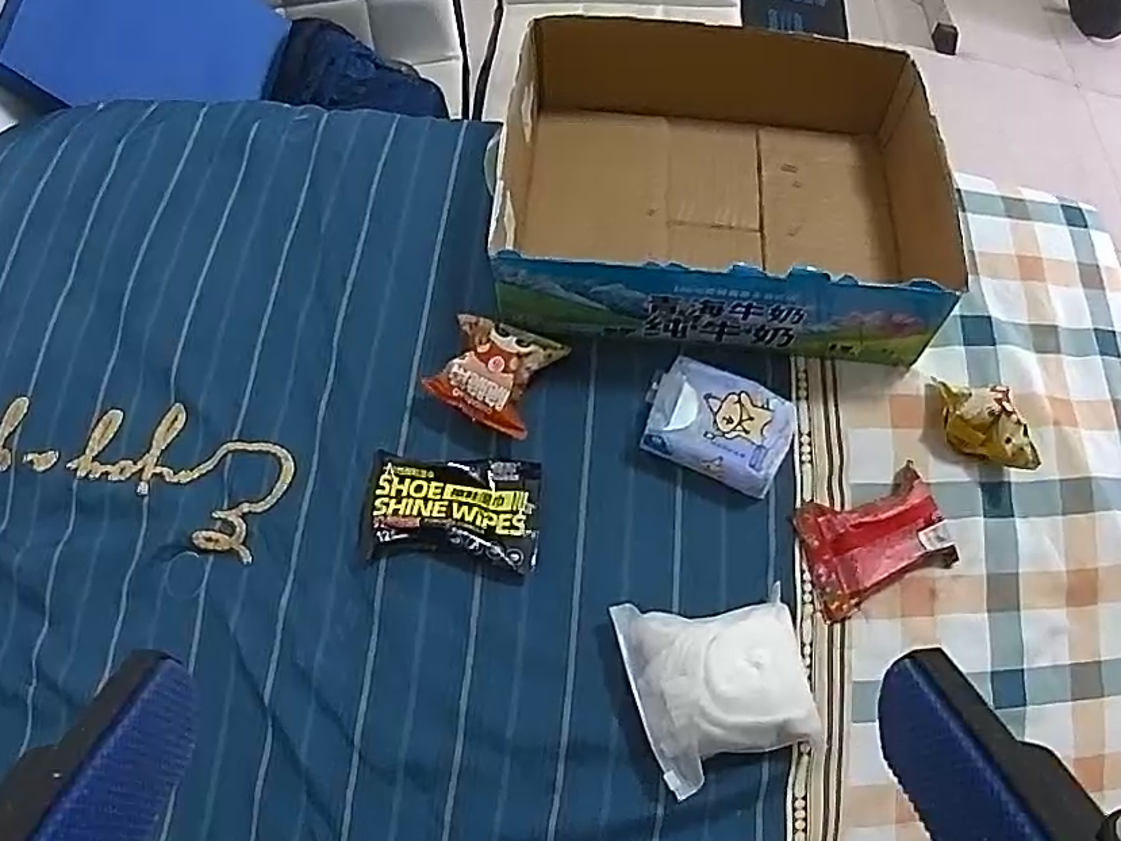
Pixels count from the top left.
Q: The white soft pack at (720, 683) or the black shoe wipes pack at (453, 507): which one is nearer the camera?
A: the white soft pack
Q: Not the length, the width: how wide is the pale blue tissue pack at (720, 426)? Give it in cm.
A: 10.8 cm
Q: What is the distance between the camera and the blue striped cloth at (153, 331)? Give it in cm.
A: 67.0 cm
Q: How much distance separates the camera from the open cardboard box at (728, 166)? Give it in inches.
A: 28.7 in
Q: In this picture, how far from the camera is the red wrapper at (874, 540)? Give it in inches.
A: 21.6 in
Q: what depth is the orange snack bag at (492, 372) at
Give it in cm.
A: 61.0 cm
